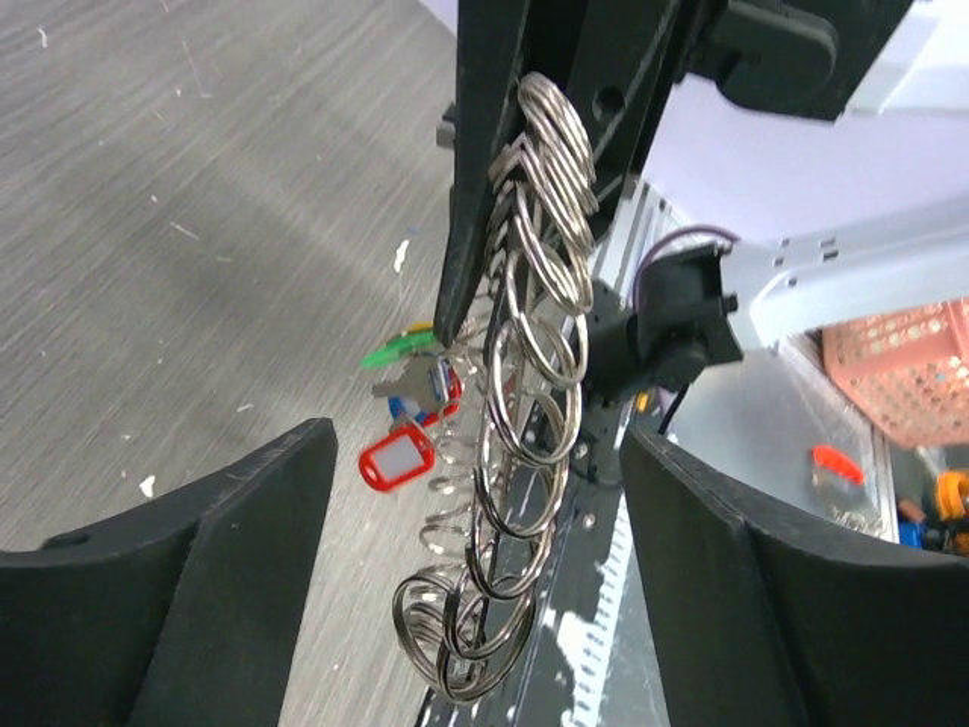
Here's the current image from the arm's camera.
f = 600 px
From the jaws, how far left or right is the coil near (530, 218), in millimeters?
Right 15 mm.
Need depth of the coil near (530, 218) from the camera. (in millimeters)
167 mm.
